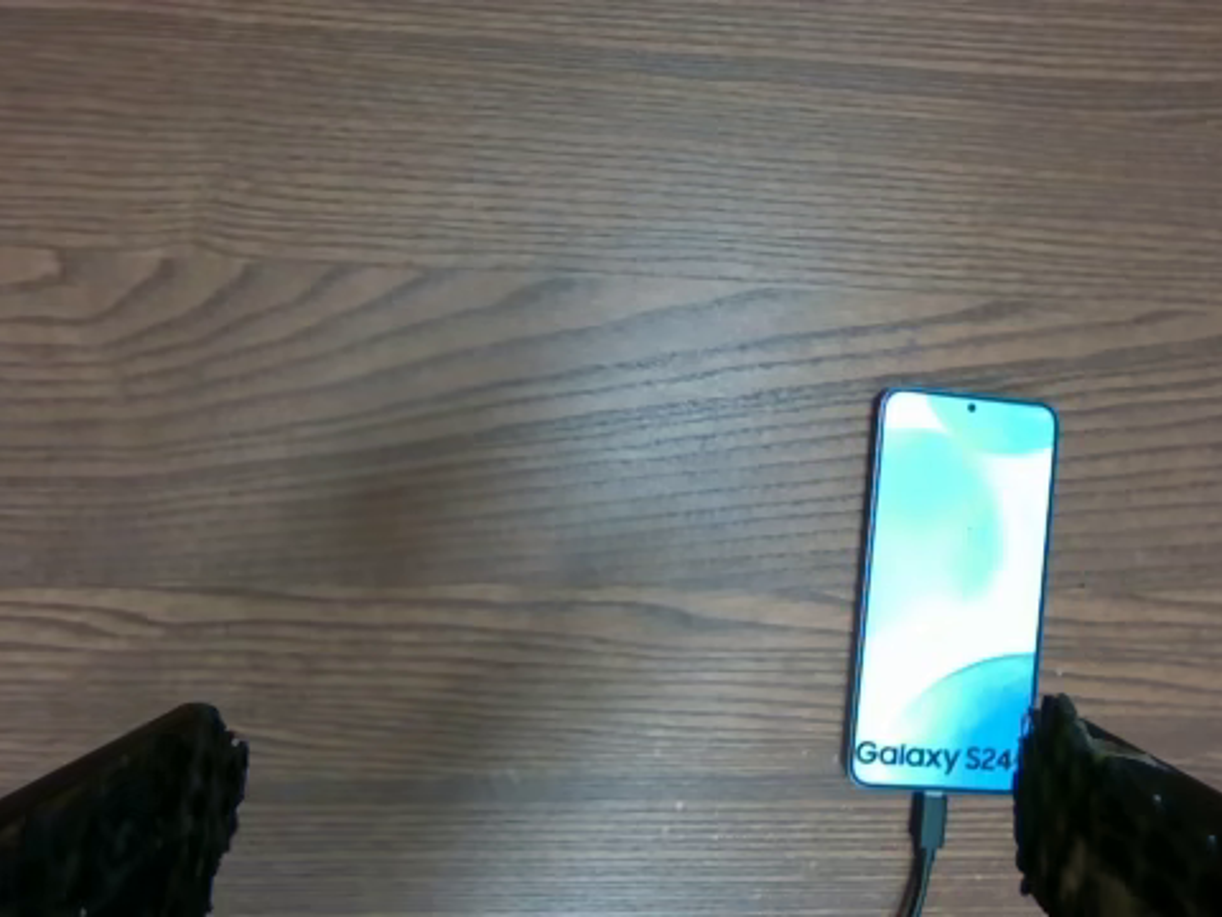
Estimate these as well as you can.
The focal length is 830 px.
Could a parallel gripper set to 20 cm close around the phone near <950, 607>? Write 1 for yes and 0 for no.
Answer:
1
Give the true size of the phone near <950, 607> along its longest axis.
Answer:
Approximately 158 mm.
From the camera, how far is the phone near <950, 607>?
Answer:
Approximately 329 mm.
